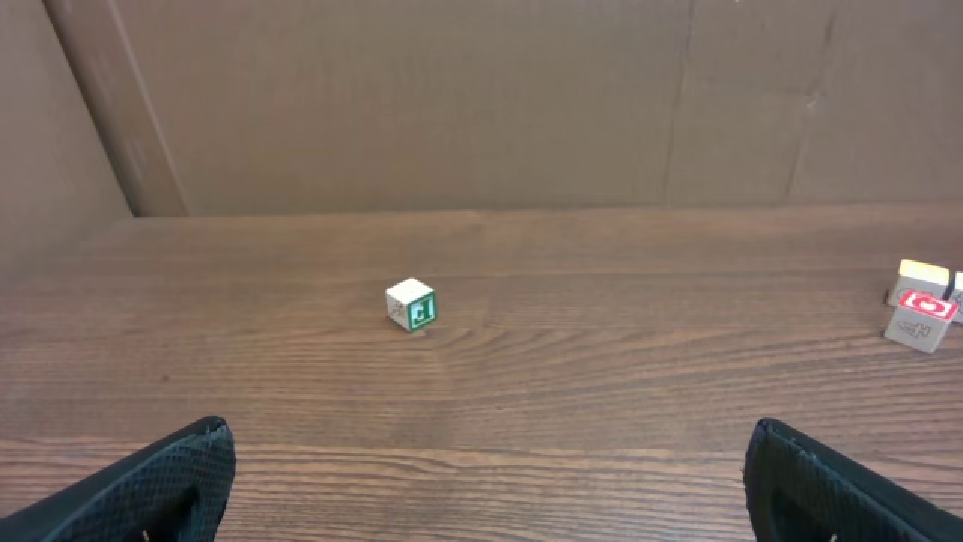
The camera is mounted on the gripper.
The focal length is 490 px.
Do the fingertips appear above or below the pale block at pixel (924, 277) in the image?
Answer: Below.
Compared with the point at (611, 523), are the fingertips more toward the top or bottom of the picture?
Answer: Top.
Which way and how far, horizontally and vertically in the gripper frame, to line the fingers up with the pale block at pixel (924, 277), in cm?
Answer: Right by 34.6 centimeters, down by 9.9 centimeters.
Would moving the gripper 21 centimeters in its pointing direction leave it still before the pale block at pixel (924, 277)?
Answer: Yes.
